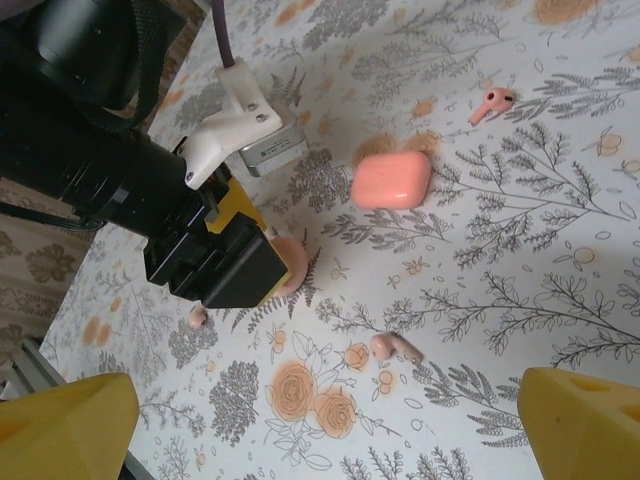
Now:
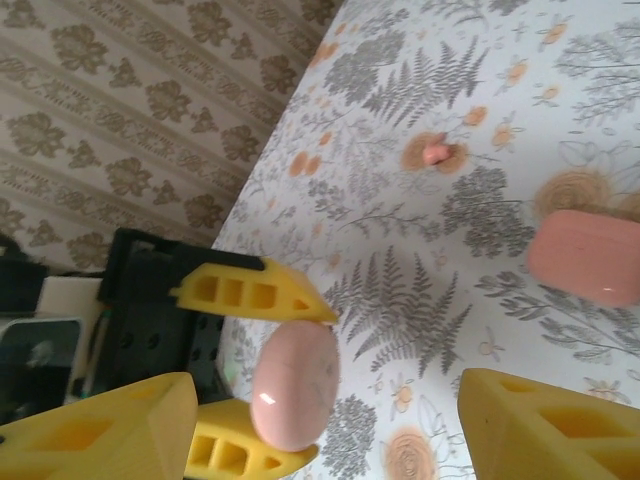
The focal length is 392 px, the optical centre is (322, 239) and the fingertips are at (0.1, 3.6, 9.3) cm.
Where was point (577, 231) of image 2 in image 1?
[378, 165]
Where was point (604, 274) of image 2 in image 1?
[398, 186]
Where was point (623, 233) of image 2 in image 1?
[404, 158]
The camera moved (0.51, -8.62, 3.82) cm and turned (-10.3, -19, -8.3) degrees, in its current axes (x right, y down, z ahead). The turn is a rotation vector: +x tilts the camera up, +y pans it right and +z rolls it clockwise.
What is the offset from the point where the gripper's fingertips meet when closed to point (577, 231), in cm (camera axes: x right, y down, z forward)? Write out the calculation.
In image 1: (378, 165)
Lens distortion: small
Without the rotation = (378, 165) rotated by (10.3, 19, 8.3) degrees = (549, 95)
Disparity in y = 95 - 231 = -136 px
Pixels from centre = 95 - 239 = -144 px
Depth = (focal length * move down - pixels from centre * move ahead) / disparity = (392 * (-8.62) - (-144) * 3.82) / (-136) = (-3379.04 - (-550.08)) / (-136) = -2828.96 / (-136) = 20.8 cm
Right of the camera: about 13.7 cm
Down from the camera: about -0.4 cm
From the fingertips = (right, down, depth) - fingertips = (13.7, -0.4, 20.8) - (0.1, 3.6, 9.3) = (13.6, -4.0, 11.5) cm
If I closed now, would that point be between the fingertips? no
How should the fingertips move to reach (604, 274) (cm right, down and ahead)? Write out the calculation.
In image 1: (398, 186)
Lens distortion: small
Without the rotation = (398, 186) rotated by (10.3, 19, 8.3) degrees = (569, 123)
Disparity in y = 123 - 274 = -151 px
Pixels from centre = 123 - 239 = -116 px
Depth = (focal length * move down - pixels from centre * move ahead) / disparity = (392 * (-8.62) - (-116) * 3.82) / (-151) = (-3379.04 - (-443.12)) / (-151) = -2935.92 / (-151) = 19.4 cm
Right of the camera: about 14.1 cm
Down from the camera: about 1.8 cm
From the fingertips = (right, down, depth) - fingertips = (14.1, 1.8, 19.4) - (0.1, 3.6, 9.3) = (14.0, -1.8, 10.1) cm
If I closed now, would that point be between the fingertips? no
